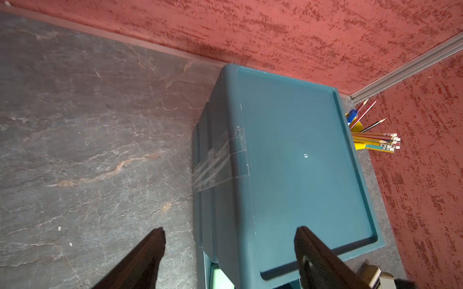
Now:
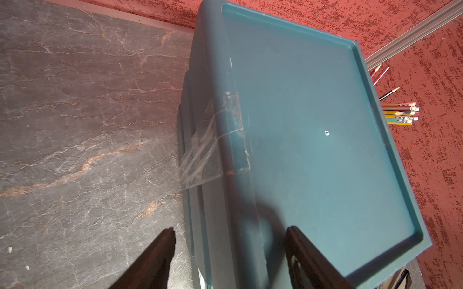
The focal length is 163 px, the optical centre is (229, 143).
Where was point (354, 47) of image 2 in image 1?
[333, 92]
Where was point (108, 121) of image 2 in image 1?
[138, 132]
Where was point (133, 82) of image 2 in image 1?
[160, 102]
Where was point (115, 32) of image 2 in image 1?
[148, 61]
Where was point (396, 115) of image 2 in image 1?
[380, 143]
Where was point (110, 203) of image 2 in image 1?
[135, 199]
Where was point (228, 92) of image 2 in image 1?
[238, 126]
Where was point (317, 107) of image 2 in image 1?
[300, 137]
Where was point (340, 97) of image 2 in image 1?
[319, 130]
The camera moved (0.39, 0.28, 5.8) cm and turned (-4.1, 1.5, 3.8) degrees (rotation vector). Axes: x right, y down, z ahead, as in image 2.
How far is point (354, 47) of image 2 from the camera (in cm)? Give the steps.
Match in image 1: (333, 92)
Lens distortion: small, but non-square pixels can throw off triangulation
Depth by eye ~ 18.3 cm
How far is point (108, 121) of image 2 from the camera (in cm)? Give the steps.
Match in image 1: (138, 132)
Lens distortion: small
Corrected for the turn = (138, 132) rotated by (4.1, -1.5, -3.8) degrees = (131, 126)
Parallax in x = 131 - 108 = 23 px
Pixels from centre = 131 - 229 = -98 px
Depth = (focal length * move right - pixels from centre * move ahead) / parallax = (163 * 0.39 - (-98) * 5.8) / 23 = (63.57 - (-568.4)) / 23 = 631.97 / 23 = 27.5 cm
